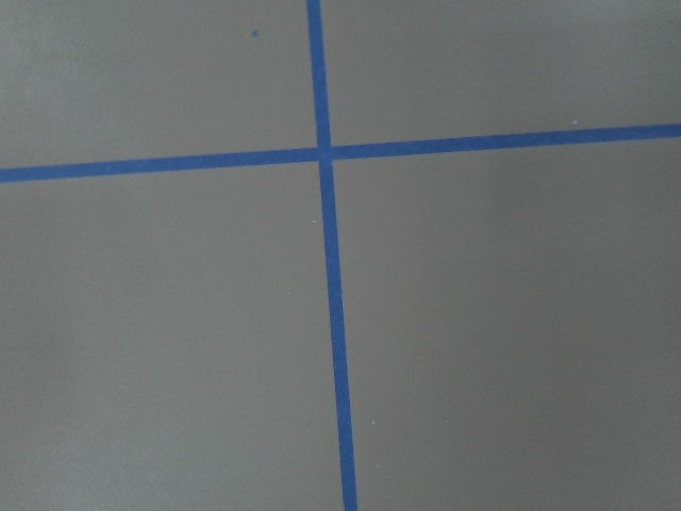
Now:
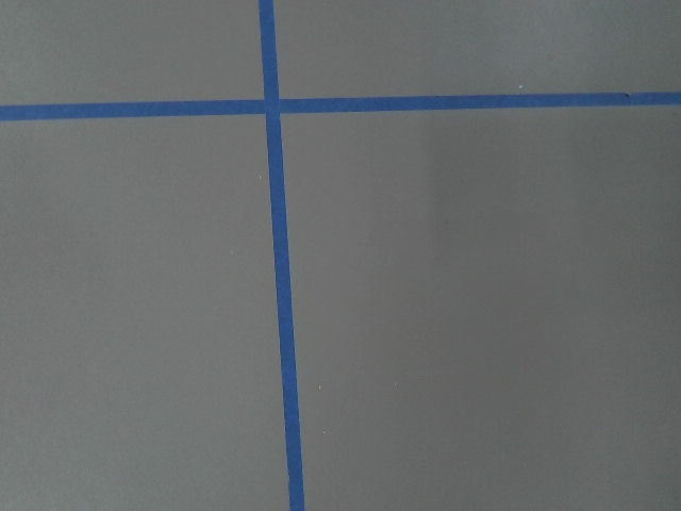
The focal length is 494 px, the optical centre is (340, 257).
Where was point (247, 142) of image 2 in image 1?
[300, 188]
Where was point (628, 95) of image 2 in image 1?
out of view
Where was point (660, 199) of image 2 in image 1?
out of view
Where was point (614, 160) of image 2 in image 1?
out of view
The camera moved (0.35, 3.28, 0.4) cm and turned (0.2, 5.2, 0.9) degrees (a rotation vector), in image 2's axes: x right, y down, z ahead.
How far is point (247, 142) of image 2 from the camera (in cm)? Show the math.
Same point in image 1: (300, 188)
Lens distortion: small
Corrected for the turn = (300, 188) rotated by (-0.2, -5.2, -0.9) degrees = (253, 190)
Disparity in y = 190 - 142 = 48 px
Pixels from centre = 190 - 257 = -67 px
Depth = (focal length · move down - pixels from centre · move ahead) / disparity = (494 · 3.28 - (-67) · 0.4) / 48 = (1620.32 - (-26.8)) / 48 = 1647.12 / 48 = 34.3 cm
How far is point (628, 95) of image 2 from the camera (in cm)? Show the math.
Same point in image 1: out of view, so can't triangulate
Depth ≈ 37.3 cm
